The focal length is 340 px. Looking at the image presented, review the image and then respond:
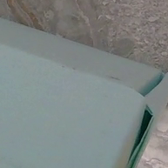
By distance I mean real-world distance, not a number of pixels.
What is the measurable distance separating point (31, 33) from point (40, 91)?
99 mm

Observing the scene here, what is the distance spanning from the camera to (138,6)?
190 millimetres

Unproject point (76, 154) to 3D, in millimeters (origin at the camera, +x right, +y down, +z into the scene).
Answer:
(-1, 16, 78)

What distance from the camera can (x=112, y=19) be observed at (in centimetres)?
19.6

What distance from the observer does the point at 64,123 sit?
0.084 meters

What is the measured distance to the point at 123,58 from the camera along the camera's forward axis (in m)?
0.190

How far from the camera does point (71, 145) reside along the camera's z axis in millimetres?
80

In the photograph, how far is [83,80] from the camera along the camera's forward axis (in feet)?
0.308

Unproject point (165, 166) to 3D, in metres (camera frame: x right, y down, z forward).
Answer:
(0.047, 0.047, 0.195)

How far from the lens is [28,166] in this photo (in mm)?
76

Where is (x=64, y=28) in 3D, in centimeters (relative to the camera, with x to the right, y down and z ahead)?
(-1.1, -3.4, 20.5)

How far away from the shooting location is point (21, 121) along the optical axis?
0.084 metres

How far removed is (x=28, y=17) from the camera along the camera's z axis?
212 millimetres

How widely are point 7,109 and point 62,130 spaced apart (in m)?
0.015
